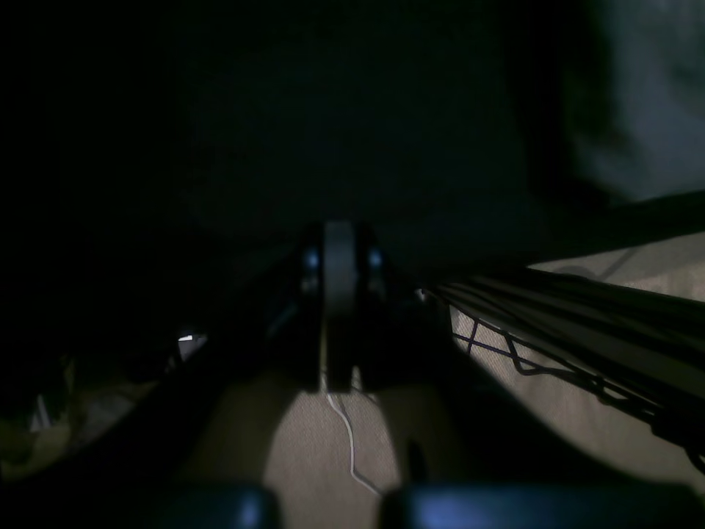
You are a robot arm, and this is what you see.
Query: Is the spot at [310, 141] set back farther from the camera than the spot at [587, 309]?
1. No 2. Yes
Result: 1
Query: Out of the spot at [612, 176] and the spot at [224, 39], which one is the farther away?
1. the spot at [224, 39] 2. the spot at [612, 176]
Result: 2
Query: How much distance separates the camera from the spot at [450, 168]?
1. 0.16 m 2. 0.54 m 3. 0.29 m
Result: 1
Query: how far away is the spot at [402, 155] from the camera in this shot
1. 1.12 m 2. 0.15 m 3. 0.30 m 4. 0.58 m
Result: 2
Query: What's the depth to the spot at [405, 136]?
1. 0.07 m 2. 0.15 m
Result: 2
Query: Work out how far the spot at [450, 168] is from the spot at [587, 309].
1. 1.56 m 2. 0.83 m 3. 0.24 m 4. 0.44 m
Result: 3
